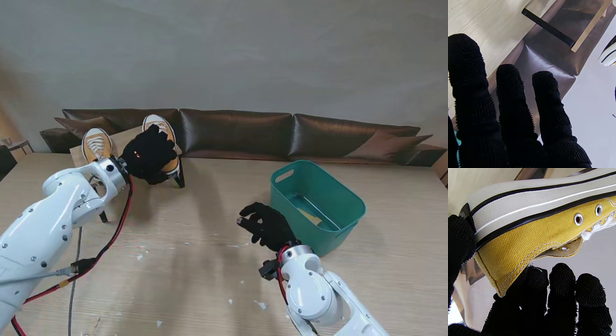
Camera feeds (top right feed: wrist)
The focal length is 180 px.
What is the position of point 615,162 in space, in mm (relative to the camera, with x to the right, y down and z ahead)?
(222, 210, 500)

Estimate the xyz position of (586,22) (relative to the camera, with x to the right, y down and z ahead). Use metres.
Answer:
(0.189, -0.214, 0.623)

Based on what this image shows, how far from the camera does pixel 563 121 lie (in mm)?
110

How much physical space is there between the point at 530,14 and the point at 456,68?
1.321 feet

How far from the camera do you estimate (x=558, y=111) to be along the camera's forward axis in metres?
0.113

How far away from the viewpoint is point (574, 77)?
1.858 feet

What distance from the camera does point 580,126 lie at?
532 millimetres

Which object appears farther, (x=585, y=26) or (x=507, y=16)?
(x=585, y=26)

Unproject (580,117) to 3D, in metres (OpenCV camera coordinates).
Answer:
(0.140, 0.098, 0.537)

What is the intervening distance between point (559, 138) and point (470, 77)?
0.206 feet

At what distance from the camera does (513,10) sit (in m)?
0.405

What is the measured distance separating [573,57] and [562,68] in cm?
5.1

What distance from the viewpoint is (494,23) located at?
0.355 m

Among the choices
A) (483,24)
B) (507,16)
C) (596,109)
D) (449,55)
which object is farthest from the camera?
(596,109)

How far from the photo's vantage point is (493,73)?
0.553 meters

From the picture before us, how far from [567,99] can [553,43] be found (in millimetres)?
191

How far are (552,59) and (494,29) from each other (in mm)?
256

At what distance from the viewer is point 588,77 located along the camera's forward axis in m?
0.563

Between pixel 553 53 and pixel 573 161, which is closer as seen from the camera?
pixel 573 161

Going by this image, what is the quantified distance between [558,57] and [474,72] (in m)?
0.524

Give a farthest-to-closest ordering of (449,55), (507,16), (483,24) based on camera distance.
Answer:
(507,16) > (483,24) > (449,55)

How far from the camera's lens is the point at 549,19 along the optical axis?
62.4cm

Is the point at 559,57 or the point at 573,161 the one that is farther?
the point at 559,57
